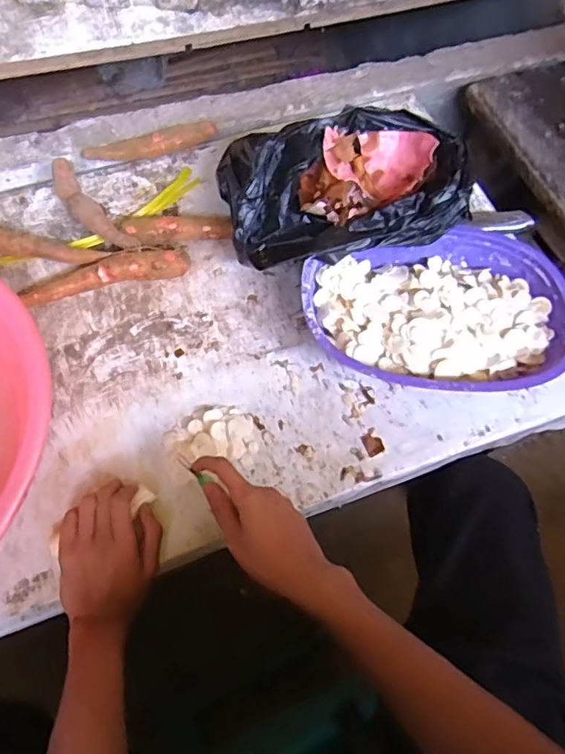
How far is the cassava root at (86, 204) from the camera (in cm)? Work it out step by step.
Edges: (53, 159), (130, 248)
Physical size ≈ 16.1 cm
Size in pixels = √((130 - 53)² + (248 - 159)²) = 118 px
Focal length ≈ 530 px
Distance from the camera = focal length · physical size / size in pixels = 530 · 16.1 / 118 = 72.3 cm
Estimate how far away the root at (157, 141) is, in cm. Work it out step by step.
Edges: (86, 159), (215, 125)
Physical size ≈ 19.8 cm
Size in pixels = √((215 - 86)² + (159 - 125)²) = 133 px
Distance from the camera = focal length · physical size / size in pixels = 530 · 19.8 / 133 = 78.9 cm
